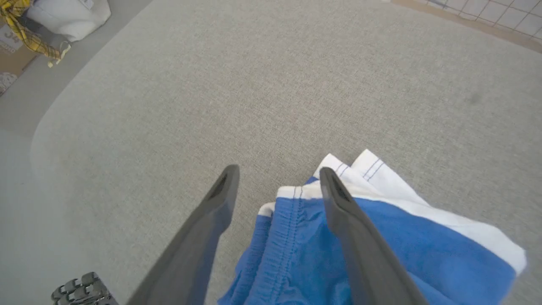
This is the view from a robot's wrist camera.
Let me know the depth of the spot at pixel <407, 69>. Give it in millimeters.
About 214 mm from the camera.
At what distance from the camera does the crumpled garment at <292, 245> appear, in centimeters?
Around 13.8 cm.
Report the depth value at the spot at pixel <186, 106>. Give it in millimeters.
About 251 mm.
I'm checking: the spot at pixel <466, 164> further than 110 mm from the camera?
yes
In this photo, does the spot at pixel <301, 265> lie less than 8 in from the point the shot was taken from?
yes
